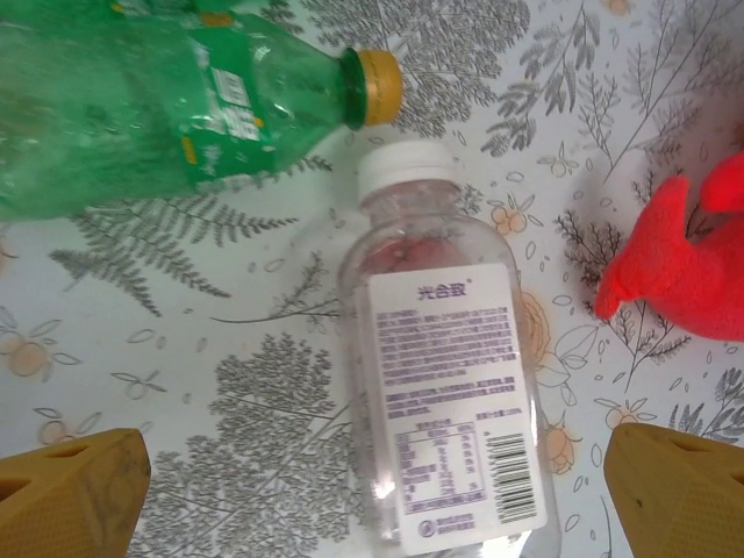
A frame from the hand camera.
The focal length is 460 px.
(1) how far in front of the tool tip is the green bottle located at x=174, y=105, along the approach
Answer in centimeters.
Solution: About 8.3 centimeters
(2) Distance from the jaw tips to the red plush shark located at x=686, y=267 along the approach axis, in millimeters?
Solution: About 101 millimeters
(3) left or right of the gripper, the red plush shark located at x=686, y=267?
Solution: Right
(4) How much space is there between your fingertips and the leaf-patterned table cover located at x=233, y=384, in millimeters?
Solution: About 107 millimeters
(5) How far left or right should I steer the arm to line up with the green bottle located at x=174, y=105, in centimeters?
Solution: 6.4 centimeters left
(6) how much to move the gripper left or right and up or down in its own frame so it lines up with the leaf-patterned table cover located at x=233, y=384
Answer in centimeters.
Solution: 5.7 centimeters left, then 4.6 centimeters down
